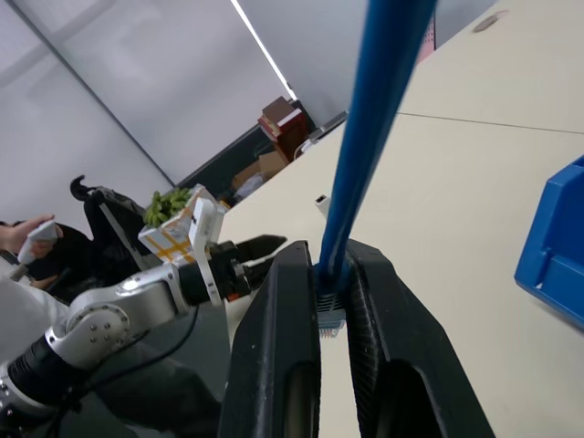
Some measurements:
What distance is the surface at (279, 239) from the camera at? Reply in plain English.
Its depth is about 0.411 m.
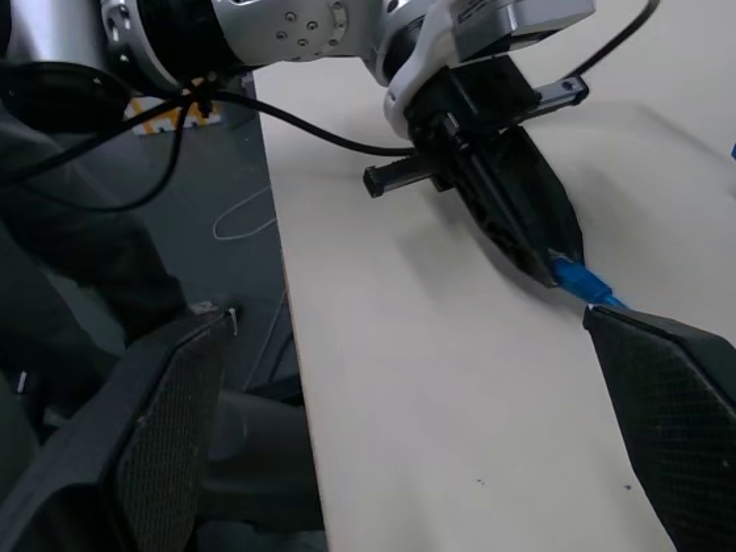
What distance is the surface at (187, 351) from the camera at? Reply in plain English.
Its depth is about 0.079 m.
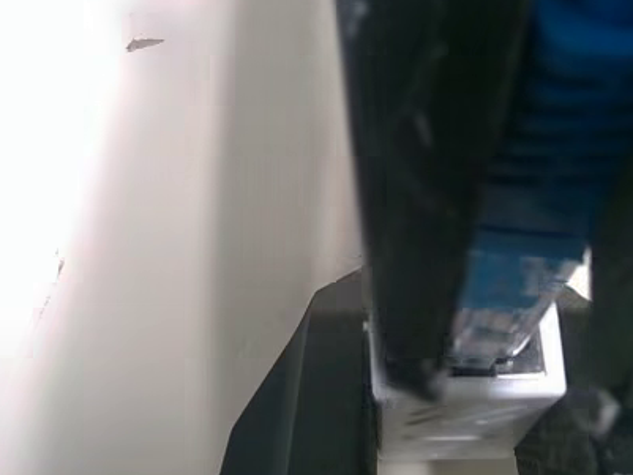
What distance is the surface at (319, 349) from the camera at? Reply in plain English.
Its depth is about 0.068 m.
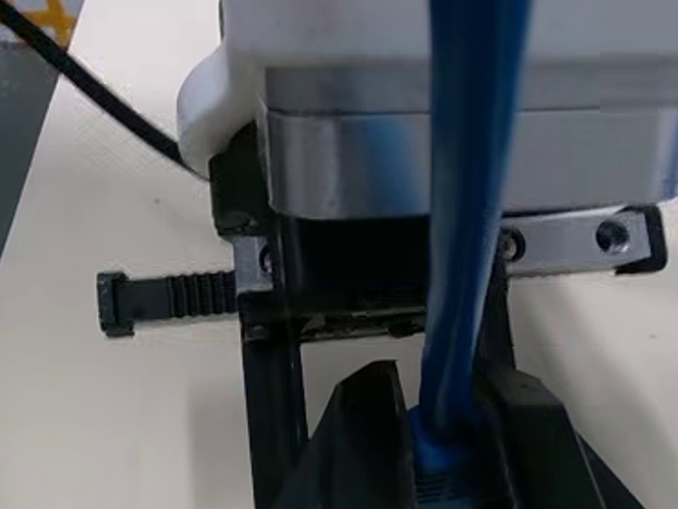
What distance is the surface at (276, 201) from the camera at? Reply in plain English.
Its depth is about 0.085 m.
